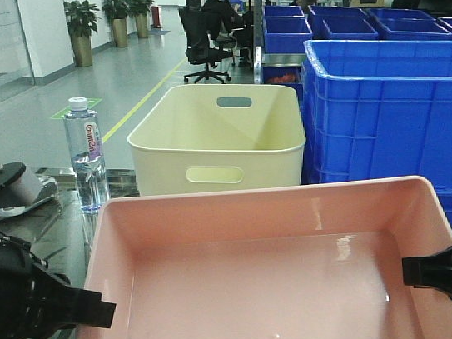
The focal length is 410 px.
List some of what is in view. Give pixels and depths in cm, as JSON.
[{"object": "cream plastic basket", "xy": [182, 138], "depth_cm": 87.9}]
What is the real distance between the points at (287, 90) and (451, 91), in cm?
37.2
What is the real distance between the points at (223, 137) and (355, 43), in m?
0.331
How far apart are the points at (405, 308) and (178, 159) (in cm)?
32.7
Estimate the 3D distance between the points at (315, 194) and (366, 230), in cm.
10.5
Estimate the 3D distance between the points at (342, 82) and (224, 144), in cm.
43.0
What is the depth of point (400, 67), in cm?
80.2
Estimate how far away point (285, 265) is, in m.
0.459
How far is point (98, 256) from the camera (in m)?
0.374
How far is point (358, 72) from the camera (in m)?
0.806
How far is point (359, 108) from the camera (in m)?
0.530
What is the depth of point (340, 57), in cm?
79.4
